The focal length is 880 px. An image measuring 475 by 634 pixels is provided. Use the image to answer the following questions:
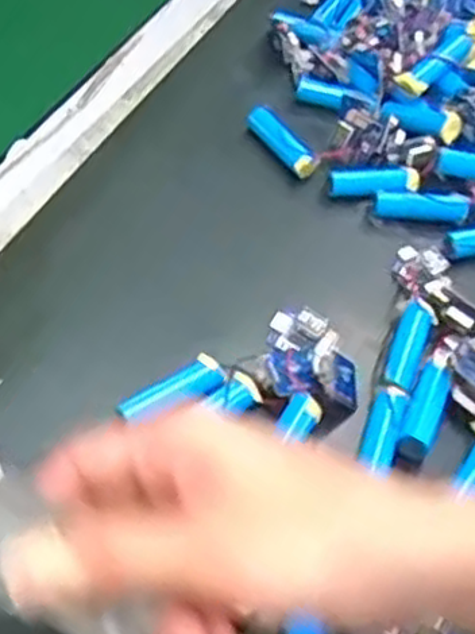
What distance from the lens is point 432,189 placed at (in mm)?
493

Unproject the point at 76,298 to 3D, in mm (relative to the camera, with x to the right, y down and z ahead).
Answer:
(-84, -9, 459)

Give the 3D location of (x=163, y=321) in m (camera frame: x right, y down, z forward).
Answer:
(-0.039, 0.002, 0.472)

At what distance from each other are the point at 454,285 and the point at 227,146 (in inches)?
5.92

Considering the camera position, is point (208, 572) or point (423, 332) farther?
point (423, 332)

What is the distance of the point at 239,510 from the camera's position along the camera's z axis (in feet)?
0.906

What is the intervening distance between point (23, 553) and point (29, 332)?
0.202m

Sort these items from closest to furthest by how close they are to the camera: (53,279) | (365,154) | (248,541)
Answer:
(248,541)
(53,279)
(365,154)

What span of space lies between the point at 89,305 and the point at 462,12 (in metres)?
0.294

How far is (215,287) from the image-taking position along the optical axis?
0.473 meters

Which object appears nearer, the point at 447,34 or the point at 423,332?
the point at 423,332

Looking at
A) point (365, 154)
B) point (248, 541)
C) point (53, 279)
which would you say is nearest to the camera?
point (248, 541)

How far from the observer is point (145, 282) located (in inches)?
18.44

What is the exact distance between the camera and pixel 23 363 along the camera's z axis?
44.7 cm

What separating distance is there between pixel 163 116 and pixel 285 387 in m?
0.198

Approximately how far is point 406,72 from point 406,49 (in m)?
0.015

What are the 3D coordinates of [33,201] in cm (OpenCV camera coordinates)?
(-10.9, -6.1, 45.9)

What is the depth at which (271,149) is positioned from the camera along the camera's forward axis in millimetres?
506

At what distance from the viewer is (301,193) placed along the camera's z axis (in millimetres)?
497

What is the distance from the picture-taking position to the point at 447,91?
1.714ft

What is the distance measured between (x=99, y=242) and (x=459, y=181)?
20.2 cm

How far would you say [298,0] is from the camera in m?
0.601

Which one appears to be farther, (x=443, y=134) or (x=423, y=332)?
(x=443, y=134)
